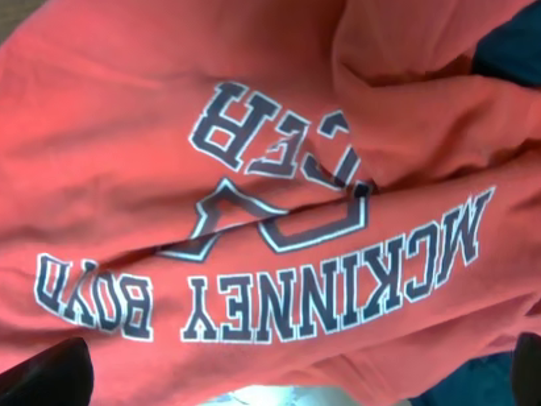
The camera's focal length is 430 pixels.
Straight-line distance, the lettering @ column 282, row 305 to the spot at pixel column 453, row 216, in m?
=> 0.118 m
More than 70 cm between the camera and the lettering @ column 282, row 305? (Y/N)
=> N
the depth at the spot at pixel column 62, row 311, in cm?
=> 28.7 cm
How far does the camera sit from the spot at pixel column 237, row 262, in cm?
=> 27.1 cm
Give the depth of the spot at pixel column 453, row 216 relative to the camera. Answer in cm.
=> 25.1 cm
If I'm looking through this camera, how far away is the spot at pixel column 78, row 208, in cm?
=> 29.0 cm
